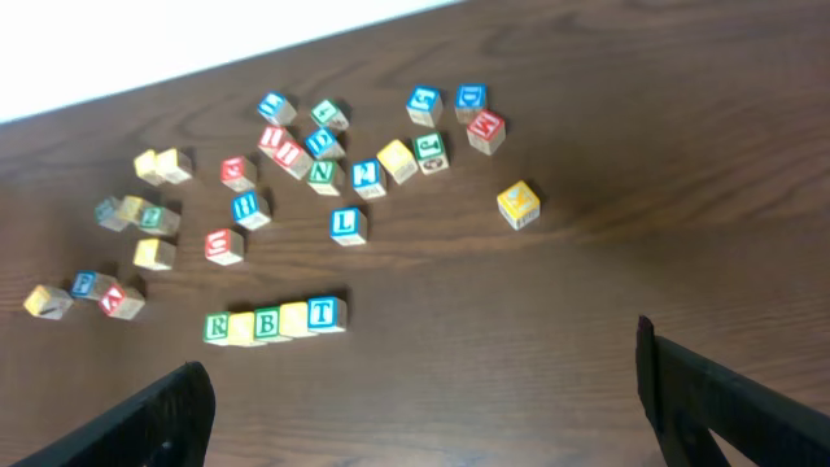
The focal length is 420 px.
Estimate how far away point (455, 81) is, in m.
0.51
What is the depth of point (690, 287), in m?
0.37
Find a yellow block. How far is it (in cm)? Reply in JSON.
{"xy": [292, 310], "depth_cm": 42.3}
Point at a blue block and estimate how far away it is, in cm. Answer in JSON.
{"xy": [471, 97], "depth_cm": 45.8}
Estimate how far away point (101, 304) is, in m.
0.49
